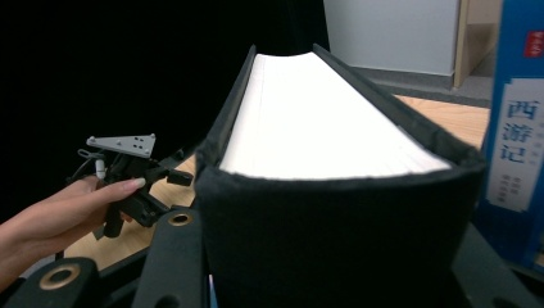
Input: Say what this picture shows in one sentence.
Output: It shows a close-up black object with a white top, with a hand holding a mechanical device on one side and a blue item bearing Chinese writing on the other.
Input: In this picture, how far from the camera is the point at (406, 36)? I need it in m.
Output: 1.44
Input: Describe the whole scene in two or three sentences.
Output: A large black object with a white top fills the middle of the view, above a light wooden surface. On the left, a hand holds a black mechanical device with a metal plate on top, in front of a dark backdrop. On the right stands a blue item with white Chinese characters, and a pale wall is visible behind.
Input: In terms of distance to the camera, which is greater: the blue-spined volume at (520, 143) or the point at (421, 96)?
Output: point at (421, 96)
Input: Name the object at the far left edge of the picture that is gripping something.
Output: A person's hand
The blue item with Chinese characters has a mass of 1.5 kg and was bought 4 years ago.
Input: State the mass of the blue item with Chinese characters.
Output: The blue item has a mass of 1.5 kg.
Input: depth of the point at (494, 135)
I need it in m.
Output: 0.14
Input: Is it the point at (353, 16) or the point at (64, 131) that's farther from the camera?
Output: point at (353, 16)
